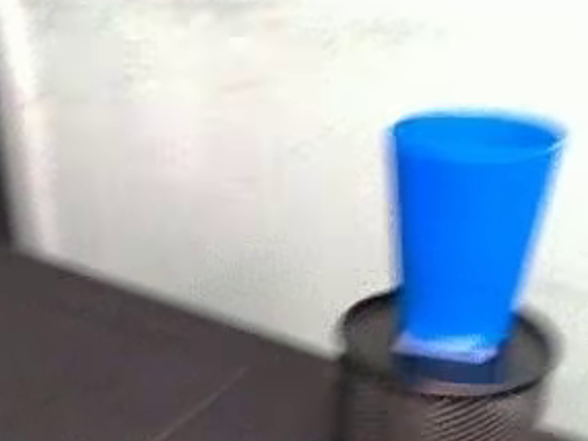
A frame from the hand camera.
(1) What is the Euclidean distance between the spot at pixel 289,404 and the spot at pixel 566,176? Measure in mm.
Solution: 329mm
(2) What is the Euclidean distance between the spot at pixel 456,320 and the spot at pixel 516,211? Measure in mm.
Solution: 49mm
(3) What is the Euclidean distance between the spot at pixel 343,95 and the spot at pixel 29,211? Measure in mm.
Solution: 531mm
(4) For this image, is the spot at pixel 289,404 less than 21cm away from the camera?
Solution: no
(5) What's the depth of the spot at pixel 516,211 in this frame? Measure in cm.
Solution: 29.6cm
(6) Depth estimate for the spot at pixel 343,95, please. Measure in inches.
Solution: 29.7in
